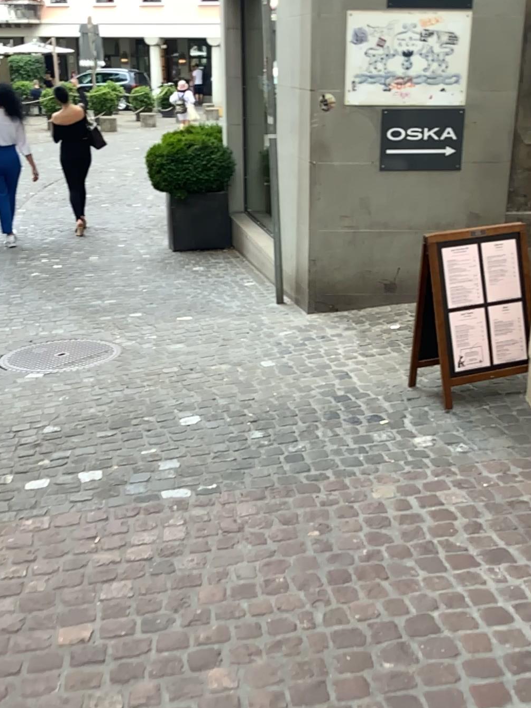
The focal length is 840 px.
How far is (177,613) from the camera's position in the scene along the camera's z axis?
2586 mm

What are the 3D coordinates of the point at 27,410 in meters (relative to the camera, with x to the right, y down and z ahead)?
(-1.21, 0.29, 4.35)

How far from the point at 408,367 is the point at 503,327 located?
527 mm

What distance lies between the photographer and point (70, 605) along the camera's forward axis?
2662mm

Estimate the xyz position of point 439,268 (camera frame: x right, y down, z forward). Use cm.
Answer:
(84, -41, 401)

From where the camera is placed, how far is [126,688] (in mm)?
2255

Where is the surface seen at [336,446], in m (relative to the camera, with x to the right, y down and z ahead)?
(0.32, 0.41, 3.73)

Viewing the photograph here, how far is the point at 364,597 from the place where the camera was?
2.59 metres

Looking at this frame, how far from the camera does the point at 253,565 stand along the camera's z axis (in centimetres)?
283

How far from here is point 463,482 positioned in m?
3.33

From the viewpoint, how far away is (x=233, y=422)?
13.2 feet

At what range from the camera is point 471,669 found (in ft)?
7.29

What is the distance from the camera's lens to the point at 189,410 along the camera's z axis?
420 cm
